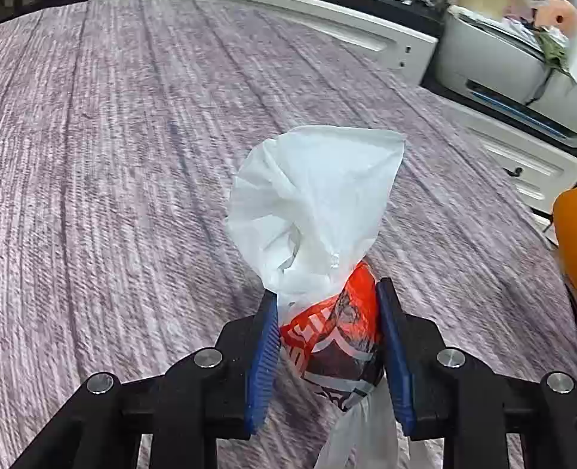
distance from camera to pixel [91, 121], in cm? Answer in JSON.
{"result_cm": 24.7}
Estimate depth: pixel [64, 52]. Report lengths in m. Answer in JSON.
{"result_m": 0.311}
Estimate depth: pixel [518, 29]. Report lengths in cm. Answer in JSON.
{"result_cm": 50.0}
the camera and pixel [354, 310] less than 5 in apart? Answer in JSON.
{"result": true}
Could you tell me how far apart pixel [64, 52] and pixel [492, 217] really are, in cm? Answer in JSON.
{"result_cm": 45.5}
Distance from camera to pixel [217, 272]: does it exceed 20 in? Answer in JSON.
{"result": false}
